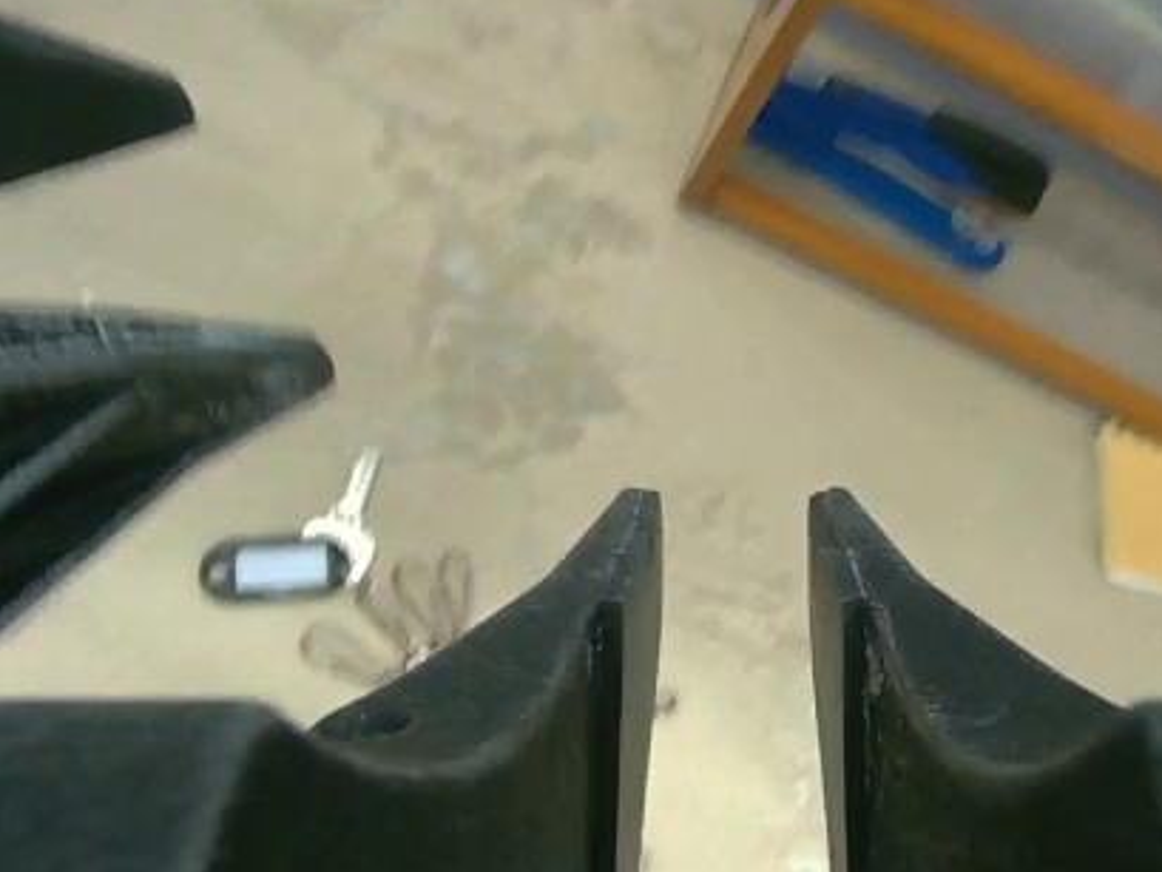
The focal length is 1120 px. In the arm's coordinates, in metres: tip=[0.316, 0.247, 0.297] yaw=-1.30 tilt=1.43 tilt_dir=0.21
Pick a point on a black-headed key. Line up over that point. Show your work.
Black-headed key: at (265, 566)
Where the gripper would land: (439, 828)
Error right in the picture ≈ -0.071 m
Error up in the picture ≈ 0.081 m
Picture right, in the arm's axes = (cos(yaw), sin(yaw)) = (cos(-1.30), sin(-1.30)) = (0.267, -0.964)
Picture up, in the arm's axes = (-sin(yaw), cos(yaw)) = (0.964, 0.267)
Move = error right × picture right + error up × picture up = -0.071 × (0.267, -0.964) + 0.081 × (0.964, 0.267) = (0.059, 0.090) m
Target = tip + move = (0.316, 0.247) + (0.059, 0.090) = (0.375, 0.337) m
Length of the move = √(0.059² + 0.090²) = 0.108 m
Already lined up (within 0.02 m)? 0.108 ≥ 0.02, so no
